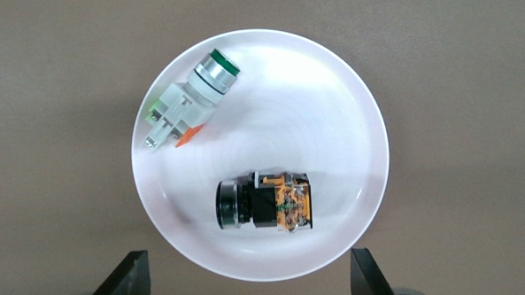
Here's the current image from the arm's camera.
### I'm trying to aim at the plate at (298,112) — tell me the sideways and up/down shift. Use cm. Round it. Write numbers in words.
right by three centimetres, then up by six centimetres

### Estimate the camera's range to the plate. Use cm. Round it. Write numbers in words.
twenty-five centimetres

